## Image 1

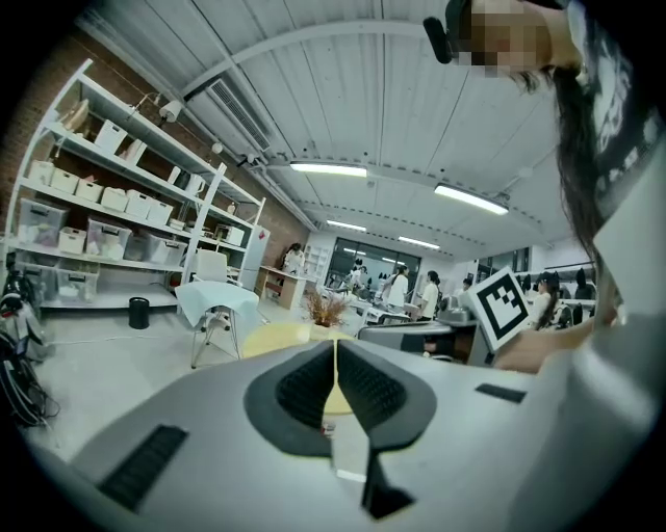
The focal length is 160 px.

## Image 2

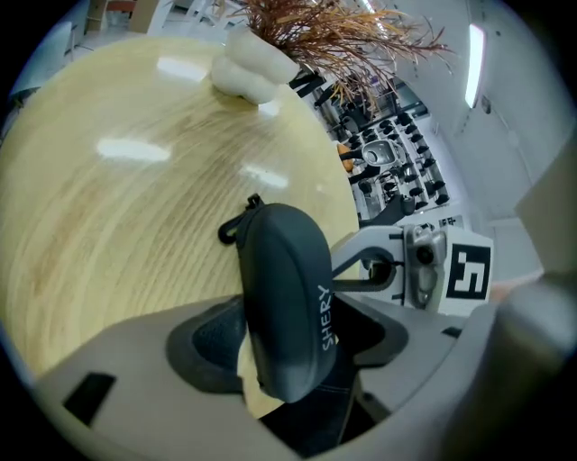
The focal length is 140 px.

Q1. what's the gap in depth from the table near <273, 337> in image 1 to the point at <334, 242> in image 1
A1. About 4.22 metres

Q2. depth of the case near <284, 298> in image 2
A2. About 0.09 metres

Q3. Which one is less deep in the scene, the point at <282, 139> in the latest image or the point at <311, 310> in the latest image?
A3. The point at <311, 310> in the latest image

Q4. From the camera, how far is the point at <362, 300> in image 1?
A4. About 2.06 metres

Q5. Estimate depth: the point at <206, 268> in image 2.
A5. About 0.09 metres

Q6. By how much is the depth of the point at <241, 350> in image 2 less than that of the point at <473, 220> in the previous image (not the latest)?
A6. 2.44 metres

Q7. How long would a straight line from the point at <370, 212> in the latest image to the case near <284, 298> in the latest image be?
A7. About 2.99 metres

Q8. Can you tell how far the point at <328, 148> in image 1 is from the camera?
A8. About 2.12 metres

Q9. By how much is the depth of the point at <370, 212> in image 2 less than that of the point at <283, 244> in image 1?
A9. 1.99 metres

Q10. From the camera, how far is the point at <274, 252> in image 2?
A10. About 0.10 metres

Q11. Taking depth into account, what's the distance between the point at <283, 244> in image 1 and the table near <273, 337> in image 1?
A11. About 4.21 metres

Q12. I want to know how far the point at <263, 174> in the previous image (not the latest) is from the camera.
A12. About 2.65 metres

